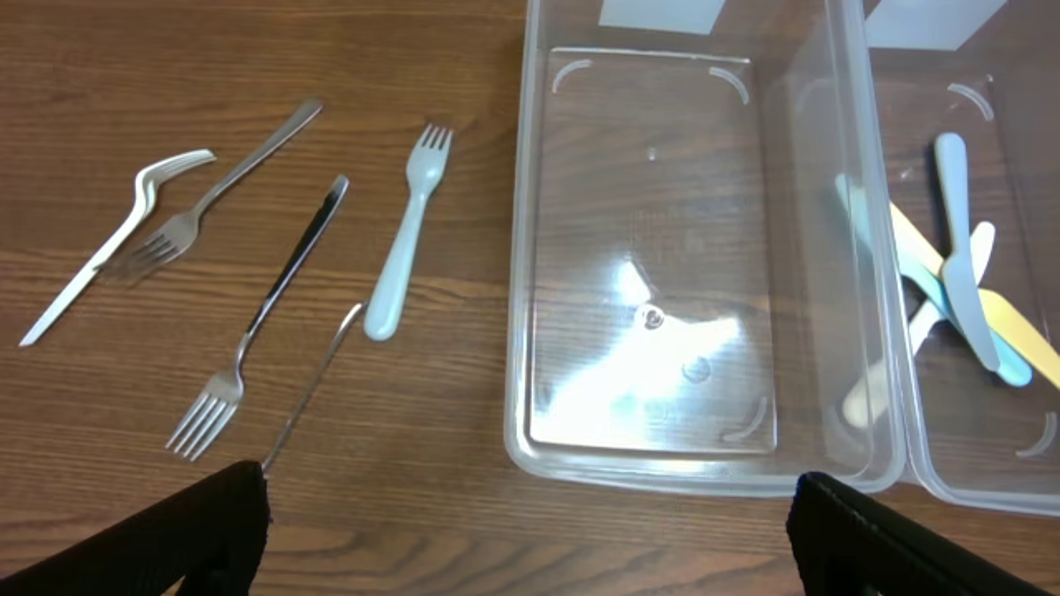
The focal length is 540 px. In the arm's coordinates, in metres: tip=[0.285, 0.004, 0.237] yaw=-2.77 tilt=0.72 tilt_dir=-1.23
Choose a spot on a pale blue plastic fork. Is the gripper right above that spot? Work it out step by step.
Pale blue plastic fork: at (406, 232)
Spot straight below the gripper: (518, 462)
Error right in the picture: about -0.077 m
Error up in the picture: about 0.145 m
Picture right, in the arm's axes = (cos(yaw), sin(yaw)) = (cos(-2.77), sin(-2.77)) = (-0.932, -0.363)
Picture up, in the arm's axes = (-sin(yaw), cos(yaw)) = (0.363, -0.932)
Move = error right * picture right + error up * picture up = -0.077 * (-0.932, -0.363) + 0.145 * (0.363, -0.932) = (0.124, -0.107) m
New position = tip + move = (0.285, 0.004) + (0.124, -0.107) = (0.409, -0.103) m
Length of the move = sqrt(0.124^2 + (-0.107)^2) = 0.164 m
Lined up (within 0.02 m)? 0.164 >= 0.02, so no
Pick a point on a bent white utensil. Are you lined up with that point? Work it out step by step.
Bent white utensil: at (108, 249)
Spot straight below the gripper: (518, 462)
Error right in the picture: about -0.271 m
Error up in the picture: about 0.128 m
Picture right, in the arm's axes = (cos(yaw), sin(yaw)) = (cos(-2.77), sin(-2.77)) = (-0.932, -0.363)
Picture up, in the arm's axes = (-sin(yaw), cos(yaw)) = (0.363, -0.932)
Move = error right * picture right + error up * picture up = -0.271 * (-0.932, -0.363) + 0.128 * (0.363, -0.932) = (0.299, -0.021) m
New position = tip + move = (0.285, 0.004) + (0.299, -0.021) = (0.584, -0.017) m
Length of the move = sqrt(0.299^2 + (-0.021)^2) = 0.300 m
Lined up (within 0.02 m)? 0.300 >= 0.02, so no
